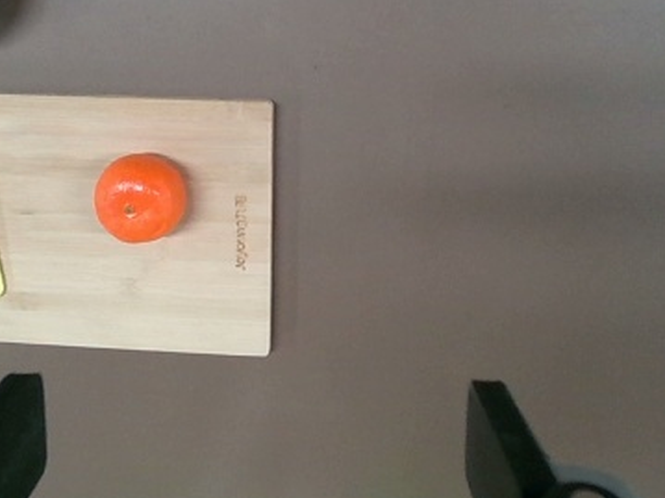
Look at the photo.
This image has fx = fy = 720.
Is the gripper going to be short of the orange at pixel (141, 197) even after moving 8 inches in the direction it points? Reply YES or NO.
YES
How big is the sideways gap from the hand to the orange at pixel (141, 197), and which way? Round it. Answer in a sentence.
Measured sideways from the fingers, the position of the orange at pixel (141, 197) is 12 centimeters to the left.
